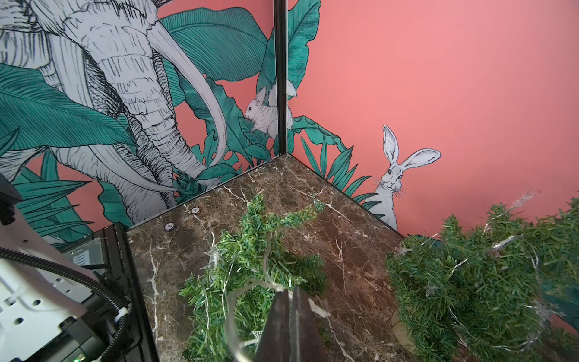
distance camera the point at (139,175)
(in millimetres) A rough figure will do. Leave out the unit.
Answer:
677
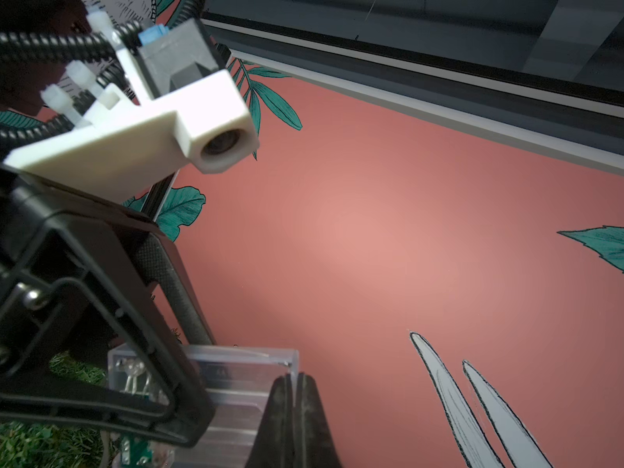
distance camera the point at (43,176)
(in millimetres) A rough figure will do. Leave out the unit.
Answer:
94
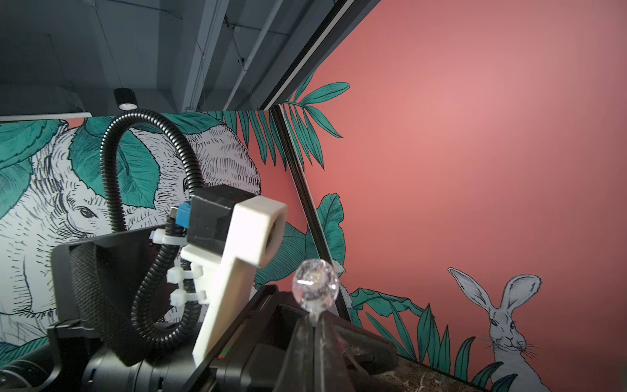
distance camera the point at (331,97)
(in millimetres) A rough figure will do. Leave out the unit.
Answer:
710
